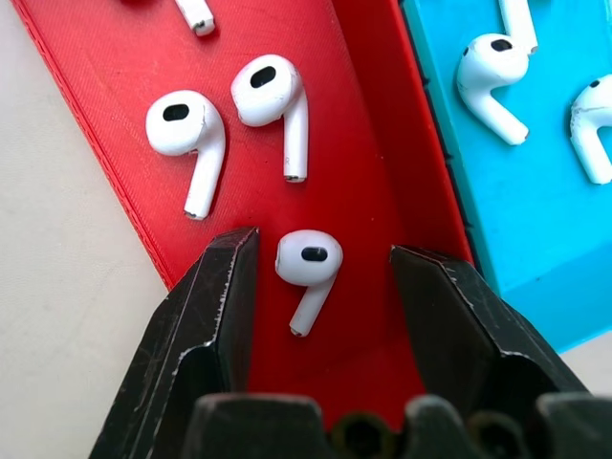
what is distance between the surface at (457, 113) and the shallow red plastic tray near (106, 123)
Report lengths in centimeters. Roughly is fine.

roughly 9cm

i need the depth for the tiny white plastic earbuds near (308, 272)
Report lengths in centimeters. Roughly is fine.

roughly 10cm

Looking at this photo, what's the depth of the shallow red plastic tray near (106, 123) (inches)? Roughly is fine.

roughly 4in

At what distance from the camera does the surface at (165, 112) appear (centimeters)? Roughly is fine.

roughly 9cm

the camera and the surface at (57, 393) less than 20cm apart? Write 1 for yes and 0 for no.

1

